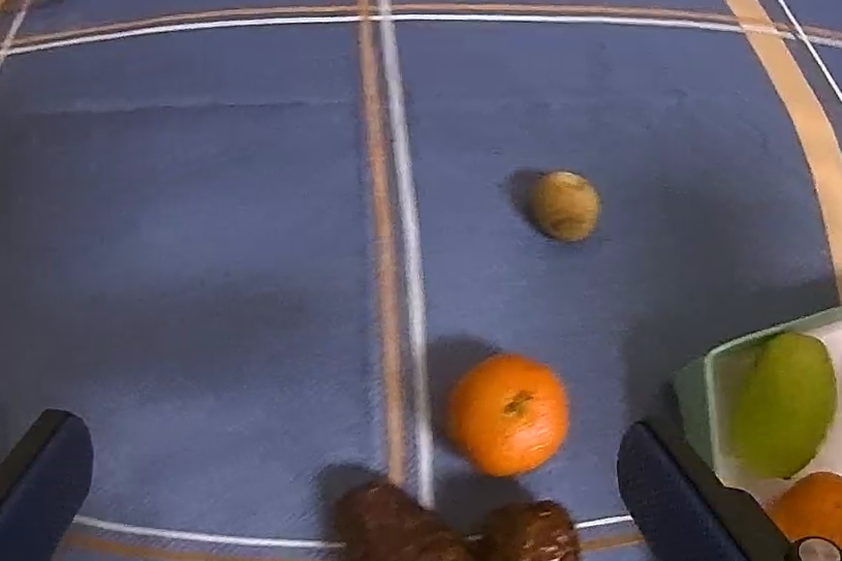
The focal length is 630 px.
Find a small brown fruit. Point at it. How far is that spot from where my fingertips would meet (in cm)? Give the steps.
Where the fingertips would meet: at (346, 393), depth: about 13.1 cm
Small brown fruit: at (562, 206), depth: about 21.9 cm
Forward = object depth - fingertip depth = 21.9 - 13.1 = 8.8 cm
Right of the fingertips: about 7.7 cm
Down from the fingertips: about -4.3 cm
Distance = sqrt(forward^2 + right^2 + down^2) = sqrt(8.8^2 + 7.7^2 + (-4.3)^2) = 12.5 cm
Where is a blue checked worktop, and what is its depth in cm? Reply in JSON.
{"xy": [154, 247], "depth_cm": 23.7}
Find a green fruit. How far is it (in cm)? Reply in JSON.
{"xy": [784, 404], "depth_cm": 16.6}
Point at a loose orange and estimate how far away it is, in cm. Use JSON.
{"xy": [507, 414], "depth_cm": 18.0}
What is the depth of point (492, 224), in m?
0.235
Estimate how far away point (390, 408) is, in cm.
20.9
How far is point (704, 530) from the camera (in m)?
0.074
